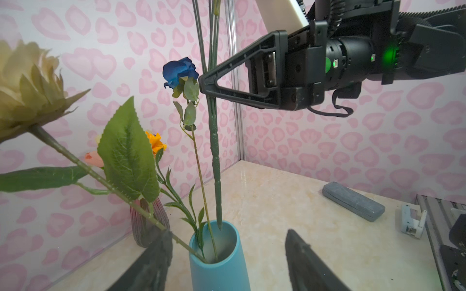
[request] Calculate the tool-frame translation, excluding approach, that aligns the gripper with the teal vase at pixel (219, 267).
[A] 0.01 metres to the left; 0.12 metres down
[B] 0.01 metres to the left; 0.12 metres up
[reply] A
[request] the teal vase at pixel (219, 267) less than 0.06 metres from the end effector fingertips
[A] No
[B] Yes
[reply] A
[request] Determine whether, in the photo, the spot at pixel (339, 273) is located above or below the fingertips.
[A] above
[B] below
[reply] B
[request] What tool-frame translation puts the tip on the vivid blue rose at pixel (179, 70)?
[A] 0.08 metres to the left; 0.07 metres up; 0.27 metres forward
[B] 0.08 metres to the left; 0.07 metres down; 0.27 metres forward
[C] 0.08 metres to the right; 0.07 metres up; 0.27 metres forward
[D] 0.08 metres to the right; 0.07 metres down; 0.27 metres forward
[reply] A
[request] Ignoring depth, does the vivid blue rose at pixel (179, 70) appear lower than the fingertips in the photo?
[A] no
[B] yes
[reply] A
